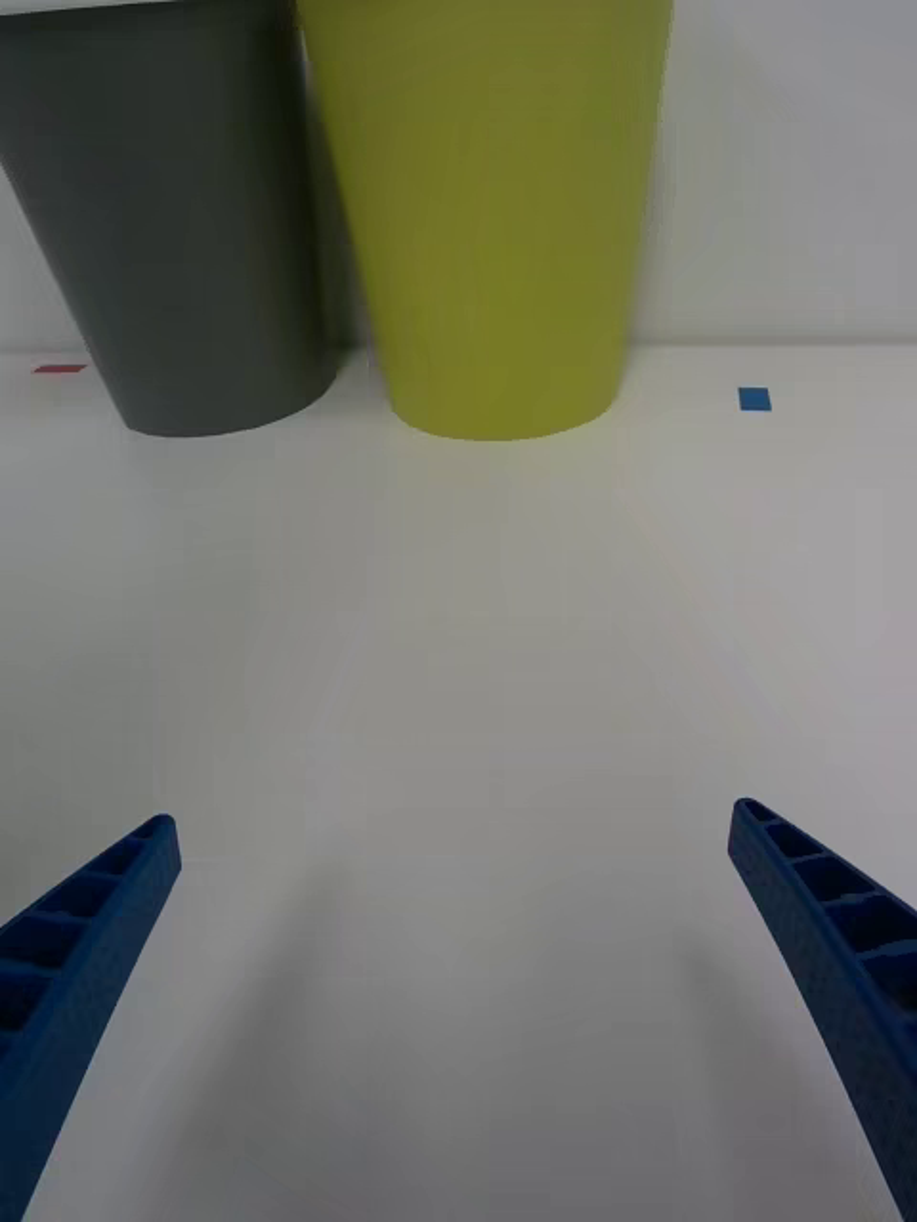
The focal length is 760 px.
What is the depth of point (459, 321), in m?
0.42
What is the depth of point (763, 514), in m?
0.37
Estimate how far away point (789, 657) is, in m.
0.29
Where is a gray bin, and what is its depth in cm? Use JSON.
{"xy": [182, 210], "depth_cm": 42.9}
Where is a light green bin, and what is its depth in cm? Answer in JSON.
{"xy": [497, 210], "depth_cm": 37.0}
